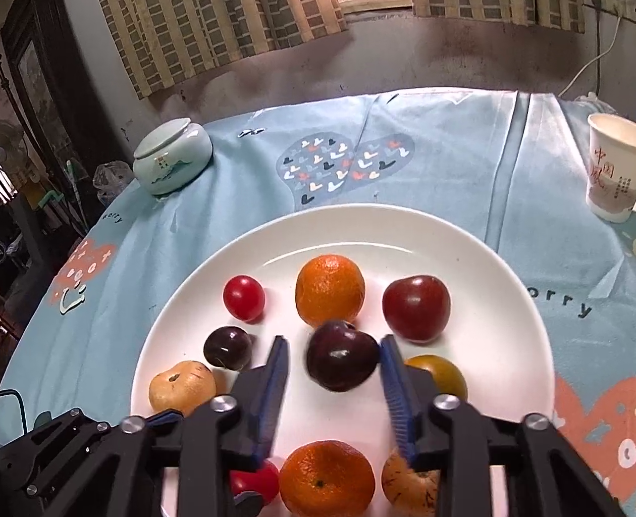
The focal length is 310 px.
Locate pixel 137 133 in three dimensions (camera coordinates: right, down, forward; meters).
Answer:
(-0.895, -0.616, 1.249)

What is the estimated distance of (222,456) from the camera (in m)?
0.060

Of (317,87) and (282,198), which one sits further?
(317,87)

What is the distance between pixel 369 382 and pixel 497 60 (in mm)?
953

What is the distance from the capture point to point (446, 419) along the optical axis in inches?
2.65

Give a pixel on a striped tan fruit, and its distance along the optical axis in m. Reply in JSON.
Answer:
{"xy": [409, 486], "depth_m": 0.099}

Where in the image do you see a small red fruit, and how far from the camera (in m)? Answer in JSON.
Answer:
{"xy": [244, 297], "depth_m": 0.209}

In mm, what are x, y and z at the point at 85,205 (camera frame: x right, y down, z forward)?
(-1298, -299, 1355)

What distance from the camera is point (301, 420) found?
0.165 metres

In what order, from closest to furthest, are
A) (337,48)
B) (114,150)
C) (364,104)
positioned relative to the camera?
(364,104) → (337,48) → (114,150)

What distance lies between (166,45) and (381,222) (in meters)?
1.111

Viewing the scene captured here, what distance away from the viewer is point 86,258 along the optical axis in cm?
39.1

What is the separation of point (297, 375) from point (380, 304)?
0.072 metres

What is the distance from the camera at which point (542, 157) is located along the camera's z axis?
0.868ft

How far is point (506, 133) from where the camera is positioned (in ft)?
1.009

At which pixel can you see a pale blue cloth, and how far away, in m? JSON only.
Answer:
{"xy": [440, 173], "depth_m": 0.283}

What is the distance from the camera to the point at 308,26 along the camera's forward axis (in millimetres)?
696

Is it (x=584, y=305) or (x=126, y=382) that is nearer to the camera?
(x=584, y=305)

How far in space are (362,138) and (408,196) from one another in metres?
0.131

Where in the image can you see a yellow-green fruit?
(440, 375)

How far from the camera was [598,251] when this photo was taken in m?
0.172

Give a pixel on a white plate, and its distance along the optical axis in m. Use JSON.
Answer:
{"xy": [513, 282], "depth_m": 0.154}
